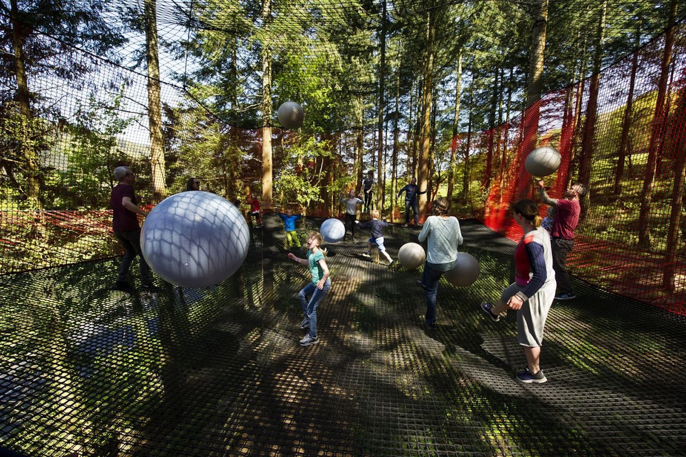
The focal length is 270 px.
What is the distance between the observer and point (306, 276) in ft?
17.7

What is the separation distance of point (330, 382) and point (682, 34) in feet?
25.1

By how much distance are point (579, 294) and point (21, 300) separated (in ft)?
27.3

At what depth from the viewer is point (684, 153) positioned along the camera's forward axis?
171 inches

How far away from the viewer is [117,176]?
12.3 feet

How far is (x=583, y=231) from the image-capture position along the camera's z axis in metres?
7.92

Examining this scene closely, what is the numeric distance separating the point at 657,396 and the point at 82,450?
4.53 m

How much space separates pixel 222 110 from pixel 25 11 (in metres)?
7.66

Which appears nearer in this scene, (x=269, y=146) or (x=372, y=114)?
(x=269, y=146)

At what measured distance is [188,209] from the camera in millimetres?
2299

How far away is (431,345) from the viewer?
3154 mm

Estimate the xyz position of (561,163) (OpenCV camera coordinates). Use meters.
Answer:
(4.75, -1.40, 5.80)

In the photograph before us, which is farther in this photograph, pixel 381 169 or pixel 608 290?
pixel 381 169

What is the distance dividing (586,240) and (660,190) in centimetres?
369

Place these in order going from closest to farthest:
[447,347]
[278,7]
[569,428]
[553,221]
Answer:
[569,428] → [447,347] → [553,221] → [278,7]

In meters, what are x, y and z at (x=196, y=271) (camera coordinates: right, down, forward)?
(-1.23, 0.36, 2.24)

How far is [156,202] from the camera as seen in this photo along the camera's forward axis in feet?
26.6

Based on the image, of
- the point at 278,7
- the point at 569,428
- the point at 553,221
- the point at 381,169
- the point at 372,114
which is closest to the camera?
the point at 569,428

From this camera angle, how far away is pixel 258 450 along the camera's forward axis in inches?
74.2

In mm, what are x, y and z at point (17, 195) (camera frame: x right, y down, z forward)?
(-7972, -800, 6559)

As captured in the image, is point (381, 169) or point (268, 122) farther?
point (381, 169)

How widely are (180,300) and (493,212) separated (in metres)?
9.32

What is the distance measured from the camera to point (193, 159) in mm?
10719
